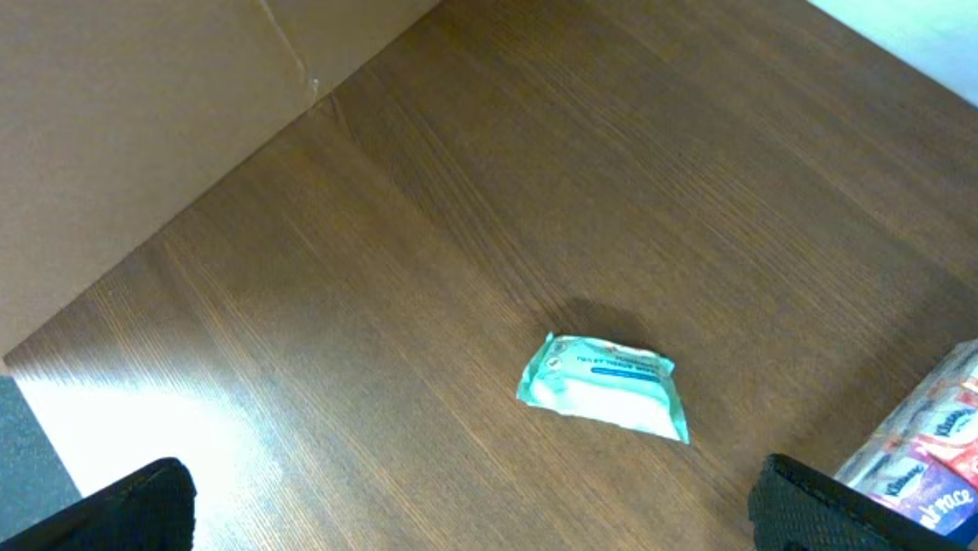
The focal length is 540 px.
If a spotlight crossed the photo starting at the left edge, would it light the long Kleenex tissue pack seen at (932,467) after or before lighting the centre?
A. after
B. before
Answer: A.
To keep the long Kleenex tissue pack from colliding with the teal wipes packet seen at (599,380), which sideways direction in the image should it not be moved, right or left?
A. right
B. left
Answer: B.
